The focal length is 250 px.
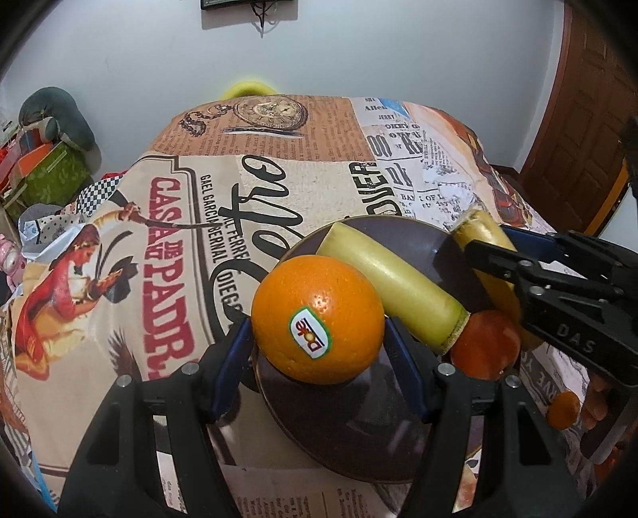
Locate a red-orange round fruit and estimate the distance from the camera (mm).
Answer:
(484, 344), 113 mm

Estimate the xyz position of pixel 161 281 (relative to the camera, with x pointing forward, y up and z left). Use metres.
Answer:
(0.169, -0.020, 0.129)

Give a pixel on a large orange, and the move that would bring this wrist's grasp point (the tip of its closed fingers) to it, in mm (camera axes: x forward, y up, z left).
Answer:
(316, 318), offset (-38, 11, 1)

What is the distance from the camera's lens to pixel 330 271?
0.338 feet

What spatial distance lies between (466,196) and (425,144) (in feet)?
0.40

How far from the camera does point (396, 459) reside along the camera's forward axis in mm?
99

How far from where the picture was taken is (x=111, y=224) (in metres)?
0.18

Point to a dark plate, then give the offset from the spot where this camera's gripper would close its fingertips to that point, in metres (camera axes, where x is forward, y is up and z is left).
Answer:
(359, 438), offset (-0.022, -0.067, -0.022)

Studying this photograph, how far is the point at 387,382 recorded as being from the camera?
0.13 metres

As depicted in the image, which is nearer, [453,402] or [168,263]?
[453,402]

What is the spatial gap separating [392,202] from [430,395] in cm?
22.7

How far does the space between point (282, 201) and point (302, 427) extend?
21.6 centimetres

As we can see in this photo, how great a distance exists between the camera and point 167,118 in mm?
881

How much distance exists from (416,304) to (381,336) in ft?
0.15

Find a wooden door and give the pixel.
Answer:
(589, 111)

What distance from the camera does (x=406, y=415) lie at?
0.397 feet

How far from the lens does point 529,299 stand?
0.08 metres

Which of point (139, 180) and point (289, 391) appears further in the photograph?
point (139, 180)

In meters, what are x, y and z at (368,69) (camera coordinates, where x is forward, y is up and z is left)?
(0.922, 0.912, -0.235)

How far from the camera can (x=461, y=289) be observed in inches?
6.64

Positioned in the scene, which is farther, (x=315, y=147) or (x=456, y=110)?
(x=456, y=110)

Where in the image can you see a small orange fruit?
(562, 410)

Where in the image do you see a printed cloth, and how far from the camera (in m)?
(278, 167), 0.298 m
